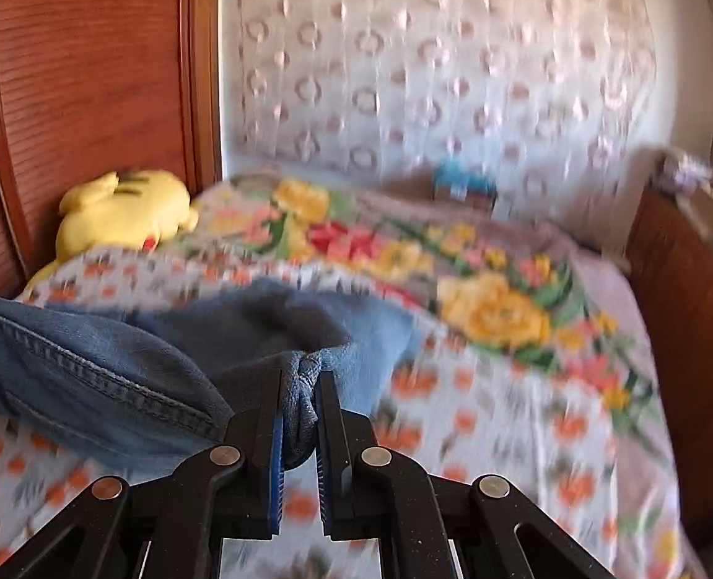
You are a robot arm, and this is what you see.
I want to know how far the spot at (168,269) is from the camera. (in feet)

1.7 feet.

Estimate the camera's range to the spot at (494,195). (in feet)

5.9 feet.

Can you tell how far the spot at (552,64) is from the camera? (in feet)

4.9 feet.

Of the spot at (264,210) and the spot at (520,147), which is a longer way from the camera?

The spot at (520,147).

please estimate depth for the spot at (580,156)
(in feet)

5.5 feet.

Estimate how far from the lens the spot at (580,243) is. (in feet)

6.2 feet.

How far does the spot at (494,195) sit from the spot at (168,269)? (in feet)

5.5 feet.

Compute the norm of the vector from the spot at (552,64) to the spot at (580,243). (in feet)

3.1 feet.

